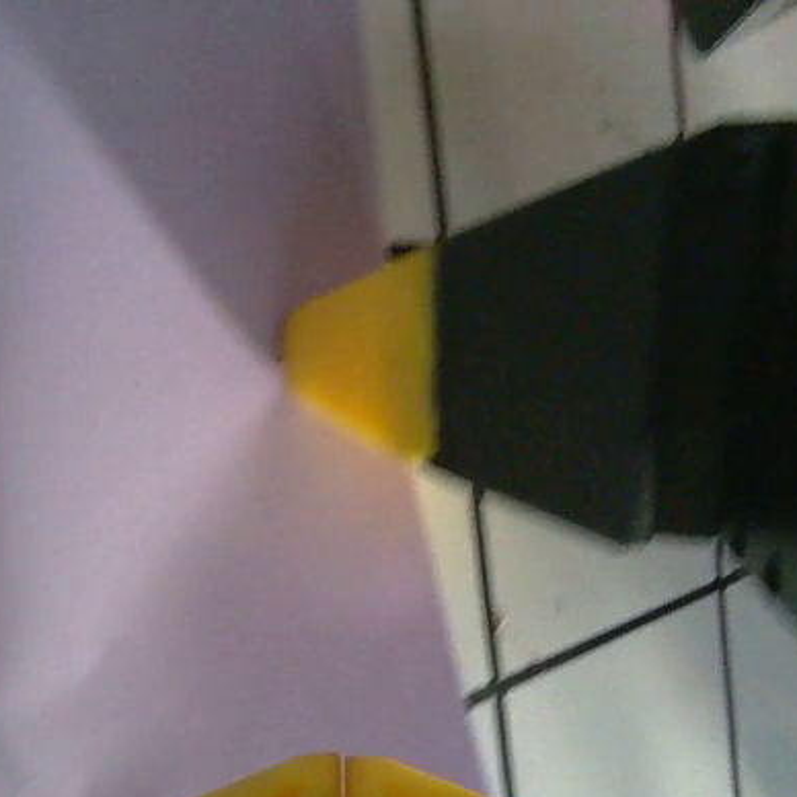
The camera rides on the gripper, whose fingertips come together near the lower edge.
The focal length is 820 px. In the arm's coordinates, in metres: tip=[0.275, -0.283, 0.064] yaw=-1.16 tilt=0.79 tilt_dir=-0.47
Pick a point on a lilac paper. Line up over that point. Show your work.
Lilac paper: pixel (179, 586)
Spot straight below the gripper: (136, 699)
Gap right in the picture: about 0.008 m
Gap up in the picture: about 0.019 m
Picture right, in the arm's axes = (cos(yaw), sin(yaw)) = (cos(-1.16), sin(-1.16)) = (0.399, -0.917)
Picture up, in the arm's axes = (-sin(yaw), cos(yaw)) = (0.917, 0.399)
Move = gap right * picture right + gap up * picture up = 0.008 * (0.399, -0.917) + 0.019 * (0.917, 0.399) = (0.021, 0.000) m
Goal = tip + move = (0.275, -0.283) + (0.021, 0.000) = (0.296, -0.283) m
Length of the move = sqrt(0.021^2 + 0.000^2) = 0.021 m
Lined up before moving (within 0.02 m)? 0.021 >= 0.02, so no
